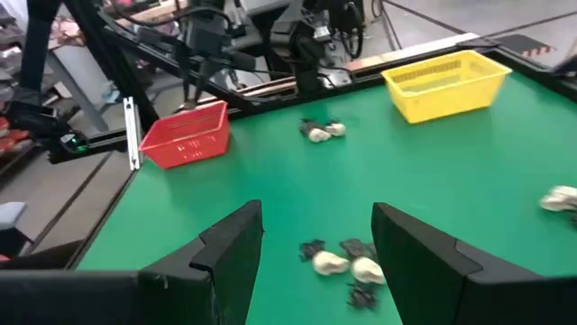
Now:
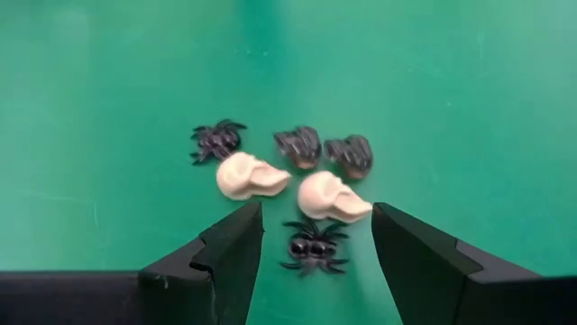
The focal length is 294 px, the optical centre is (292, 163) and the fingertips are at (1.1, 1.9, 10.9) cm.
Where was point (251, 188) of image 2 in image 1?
[330, 267]
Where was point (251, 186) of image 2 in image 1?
[330, 265]
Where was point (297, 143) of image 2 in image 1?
[350, 245]
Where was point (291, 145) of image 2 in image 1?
[348, 246]
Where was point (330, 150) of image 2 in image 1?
[367, 248]
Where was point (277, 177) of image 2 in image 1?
[341, 260]
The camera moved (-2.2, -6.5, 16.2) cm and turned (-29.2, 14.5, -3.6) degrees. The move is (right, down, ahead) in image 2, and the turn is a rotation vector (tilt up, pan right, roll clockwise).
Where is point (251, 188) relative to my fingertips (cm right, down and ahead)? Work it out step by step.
In image 1: (330, 267)
Lens distortion: small
Corrected for the turn = (330, 267) rotated by (29.2, -14.5, 3.6) degrees = (252, 112)
Disparity in y = 112 - 188 = -76 px
Pixels from centre = 112 - 163 = -51 px
Depth = (focal length * move down - pixels from centre * move ahead) / disparity = (294 * (-6.5) - (-51) * 16.2) / (-76) = (-1911 - (-826.2)) / (-76) = -1084.8 / (-76) = 14.3 cm
Right of the camera = (x - centre x) * depth / focal length = (251 - 292) * 14.3 / 294 = -2.0 cm
Down from the camera = (y - centre y) * depth / focal length = (188 - 163) * 14.3 / 294 = 1.2 cm
Offset = (right, down, depth) - fingertips = (-2.0, 1.2, 14.3) - (1.1, 1.9, 10.9) = (-3.1, -0.7, 3.4) cm
Would closing now pinch that exact spot? no
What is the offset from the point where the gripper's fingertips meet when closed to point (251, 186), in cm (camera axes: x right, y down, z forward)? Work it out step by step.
In image 1: (330, 265)
Lens distortion: small
Corrected for the turn = (330, 265) rotated by (29.2, -14.5, 3.6) degrees = (252, 110)
Disparity in y = 110 - 186 = -76 px
Pixels from centre = 110 - 163 = -53 px
Depth = (focal length * move down - pixels from centre * move ahead) / disparity = (294 * (-6.5) - (-53) * 16.2) / (-76) = (-1911 - (-858.6)) / (-76) = -1052.4 / (-76) = 13.8 cm
Right of the camera = (x - centre x) * depth / focal length = (251 - 292) * 13.8 / 294 = -1.9 cm
Down from the camera = (y - centre y) * depth / focal length = (186 - 163) * 13.8 / 294 = 1.1 cm
Offset = (right, down, depth) - fingertips = (-1.9, 1.1, 13.8) - (1.1, 1.9, 10.9) = (-3.0, -0.8, 2.9) cm
Would closing now pinch that exact spot? no
